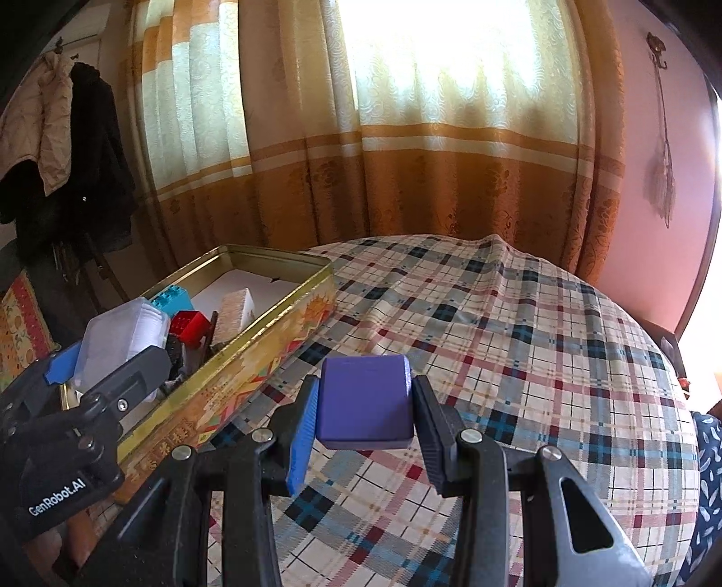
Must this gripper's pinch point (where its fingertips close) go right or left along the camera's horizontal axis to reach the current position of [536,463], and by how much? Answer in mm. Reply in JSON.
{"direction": "right", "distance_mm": 50}

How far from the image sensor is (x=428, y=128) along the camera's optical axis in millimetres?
500

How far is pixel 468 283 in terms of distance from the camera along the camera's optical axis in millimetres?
313

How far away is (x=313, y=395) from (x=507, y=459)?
74 mm

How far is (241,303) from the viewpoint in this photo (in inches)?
8.62

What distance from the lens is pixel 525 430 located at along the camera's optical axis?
0.507 ft

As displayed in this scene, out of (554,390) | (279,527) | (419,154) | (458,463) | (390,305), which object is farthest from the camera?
(419,154)

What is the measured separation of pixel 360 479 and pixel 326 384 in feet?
0.268

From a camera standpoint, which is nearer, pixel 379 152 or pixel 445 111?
pixel 445 111

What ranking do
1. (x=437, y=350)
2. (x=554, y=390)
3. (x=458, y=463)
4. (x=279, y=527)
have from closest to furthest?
(x=458, y=463), (x=279, y=527), (x=554, y=390), (x=437, y=350)

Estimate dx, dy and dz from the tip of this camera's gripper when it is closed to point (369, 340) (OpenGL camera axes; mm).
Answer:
(4, 10, -119)

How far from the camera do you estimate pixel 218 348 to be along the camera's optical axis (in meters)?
0.181

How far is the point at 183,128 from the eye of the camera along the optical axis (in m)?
0.761

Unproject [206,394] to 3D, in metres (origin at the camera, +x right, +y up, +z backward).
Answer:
(-0.105, -0.056, -0.157)

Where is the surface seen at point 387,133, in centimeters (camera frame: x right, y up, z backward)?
(5.6, 42.1, -56.1)

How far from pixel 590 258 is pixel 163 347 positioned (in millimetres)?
697

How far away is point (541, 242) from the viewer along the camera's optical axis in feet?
1.791

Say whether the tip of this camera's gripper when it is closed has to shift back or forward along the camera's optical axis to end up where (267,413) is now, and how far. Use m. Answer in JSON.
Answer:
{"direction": "forward", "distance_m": 0.063}

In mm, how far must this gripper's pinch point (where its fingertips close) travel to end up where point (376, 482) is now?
68

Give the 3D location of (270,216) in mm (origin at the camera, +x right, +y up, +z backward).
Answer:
(-262, 265, -711)

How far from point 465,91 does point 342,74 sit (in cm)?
29.4

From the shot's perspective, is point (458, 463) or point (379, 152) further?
point (379, 152)

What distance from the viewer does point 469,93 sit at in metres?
0.461

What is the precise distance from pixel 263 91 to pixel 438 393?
0.783 meters

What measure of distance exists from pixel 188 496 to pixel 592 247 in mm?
685

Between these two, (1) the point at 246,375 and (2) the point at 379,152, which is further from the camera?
(2) the point at 379,152

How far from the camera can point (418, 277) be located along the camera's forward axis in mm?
334
